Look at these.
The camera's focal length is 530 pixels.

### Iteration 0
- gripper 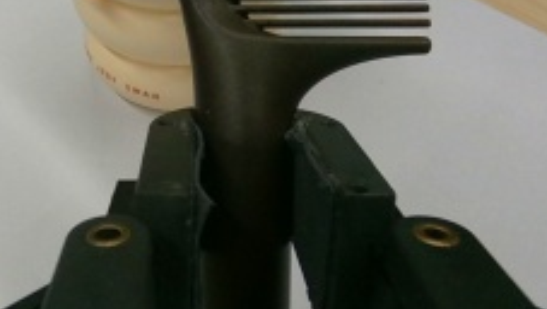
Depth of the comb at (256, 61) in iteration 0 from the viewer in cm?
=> Roughly 8.1 cm

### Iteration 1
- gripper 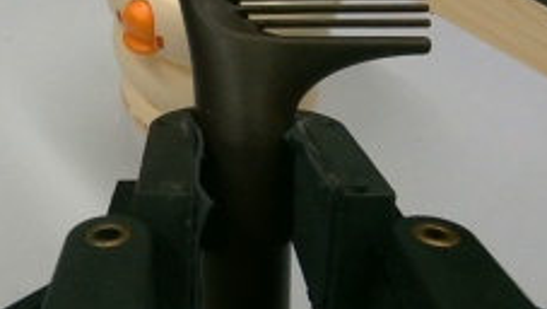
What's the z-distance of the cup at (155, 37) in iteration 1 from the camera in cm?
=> Roughly 19.2 cm
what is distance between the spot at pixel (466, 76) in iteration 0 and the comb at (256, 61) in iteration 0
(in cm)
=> Roughly 23.5 cm
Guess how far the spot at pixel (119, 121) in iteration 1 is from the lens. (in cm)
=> Roughly 27.3 cm
